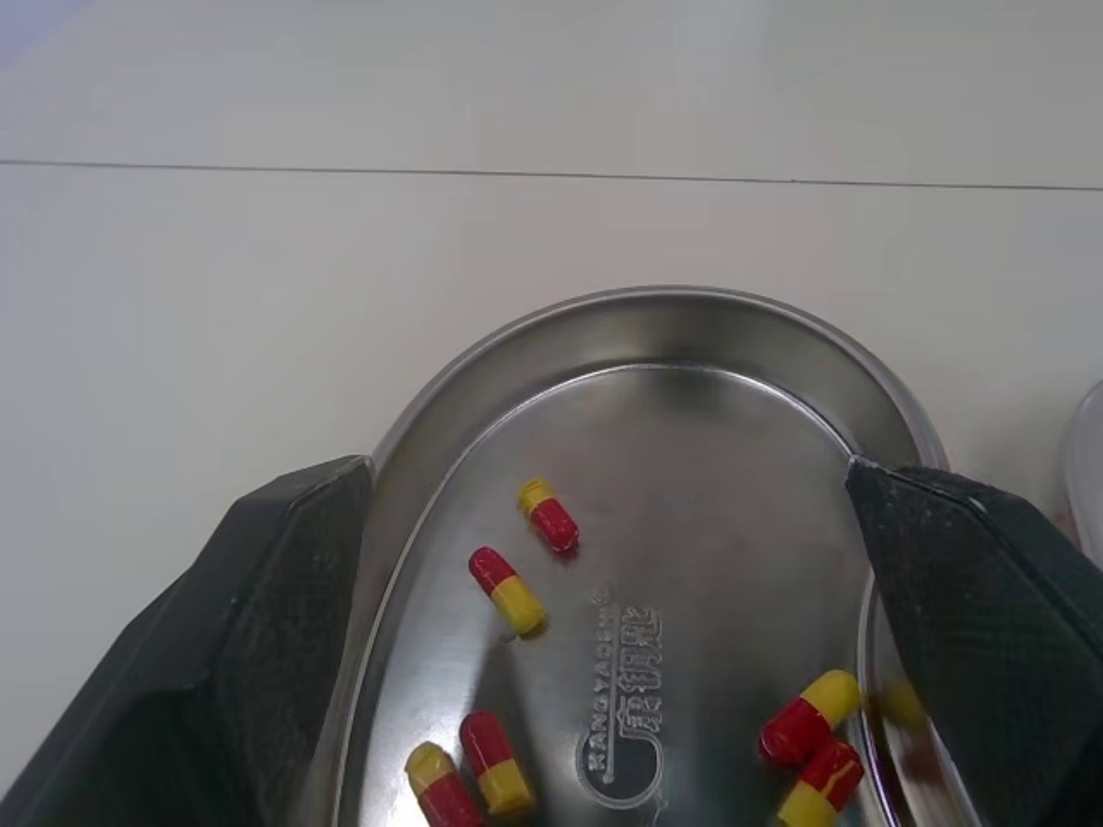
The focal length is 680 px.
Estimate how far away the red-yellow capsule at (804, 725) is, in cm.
12.8
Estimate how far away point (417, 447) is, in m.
0.16
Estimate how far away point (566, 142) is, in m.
0.27
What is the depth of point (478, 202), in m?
0.25
